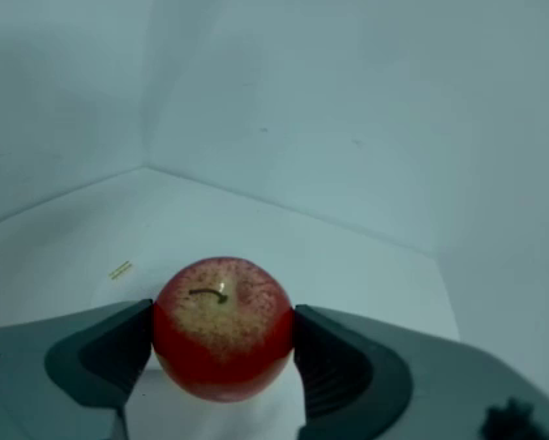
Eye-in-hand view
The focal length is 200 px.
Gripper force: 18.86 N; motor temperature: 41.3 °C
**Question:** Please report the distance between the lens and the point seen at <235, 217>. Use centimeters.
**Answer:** 36.2 cm

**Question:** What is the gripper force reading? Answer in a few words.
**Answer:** 18.86 N

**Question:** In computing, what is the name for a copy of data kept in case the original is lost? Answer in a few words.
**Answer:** A backup

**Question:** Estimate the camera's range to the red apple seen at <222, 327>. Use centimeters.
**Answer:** 6.5 cm

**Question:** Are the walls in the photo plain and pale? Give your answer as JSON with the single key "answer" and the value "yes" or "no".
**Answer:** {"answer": "yes"}

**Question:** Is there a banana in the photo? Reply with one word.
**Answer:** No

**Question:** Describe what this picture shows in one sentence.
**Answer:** A red apple with a short stem is held between two dark gripper fingers in front of a plain, pale corner with a small yellowish mark on the surface below.

